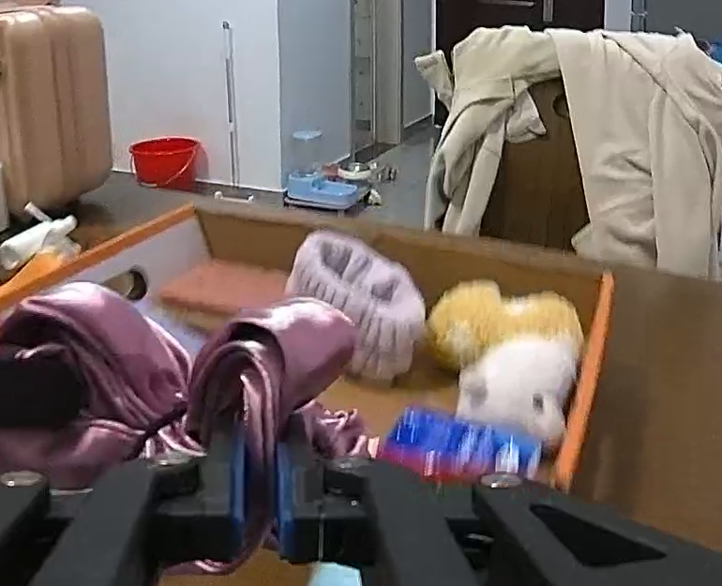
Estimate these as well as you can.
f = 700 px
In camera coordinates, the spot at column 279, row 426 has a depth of 0.130m.
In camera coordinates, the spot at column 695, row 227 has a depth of 1.017m.
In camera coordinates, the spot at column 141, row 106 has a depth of 3.164m.
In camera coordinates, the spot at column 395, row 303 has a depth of 0.442m.
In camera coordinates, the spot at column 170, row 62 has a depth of 3.013m.
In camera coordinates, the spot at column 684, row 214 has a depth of 1.018m.
